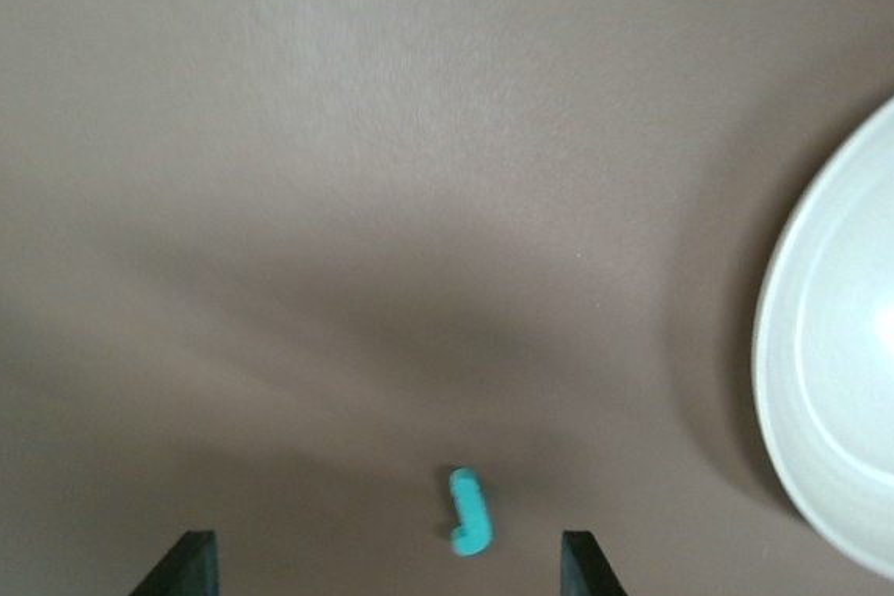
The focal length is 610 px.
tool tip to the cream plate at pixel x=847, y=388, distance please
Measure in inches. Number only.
7.1
